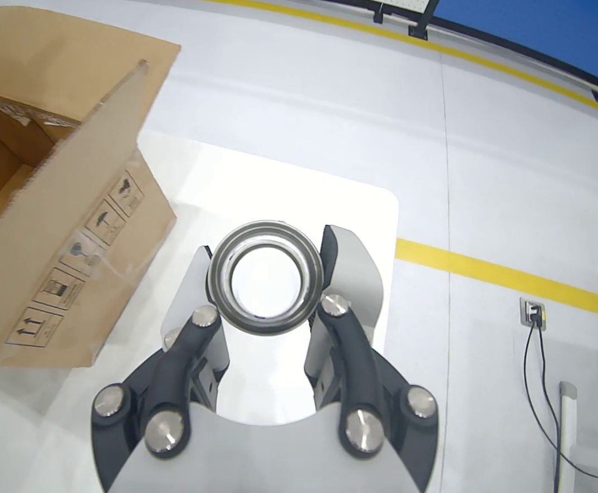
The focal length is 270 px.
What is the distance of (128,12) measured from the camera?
5.365ft

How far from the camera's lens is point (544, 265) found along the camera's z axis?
3.832 feet

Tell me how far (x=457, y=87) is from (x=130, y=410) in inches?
86.07

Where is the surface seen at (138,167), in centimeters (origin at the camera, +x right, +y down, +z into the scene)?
(-17.7, -8.3, 27.4)

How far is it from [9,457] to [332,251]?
1.498 feet

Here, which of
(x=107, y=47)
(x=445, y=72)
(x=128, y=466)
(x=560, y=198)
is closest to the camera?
(x=128, y=466)

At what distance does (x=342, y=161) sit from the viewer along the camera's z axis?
4.263ft

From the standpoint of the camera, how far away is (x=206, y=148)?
1.484ft

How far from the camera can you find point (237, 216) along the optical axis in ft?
1.368

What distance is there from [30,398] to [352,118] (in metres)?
1.559

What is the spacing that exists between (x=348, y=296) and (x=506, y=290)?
1261mm

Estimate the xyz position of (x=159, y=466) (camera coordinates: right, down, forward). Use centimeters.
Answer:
(-2.8, 4.4, 5.1)

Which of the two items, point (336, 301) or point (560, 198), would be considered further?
point (560, 198)

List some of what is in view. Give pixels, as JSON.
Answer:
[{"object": "steel ring", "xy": [264, 286]}, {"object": "cable", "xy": [544, 381]}]

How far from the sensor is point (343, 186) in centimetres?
46.7

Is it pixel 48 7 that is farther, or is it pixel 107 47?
pixel 48 7

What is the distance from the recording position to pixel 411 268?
105.6cm

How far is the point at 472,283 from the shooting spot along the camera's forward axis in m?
1.070
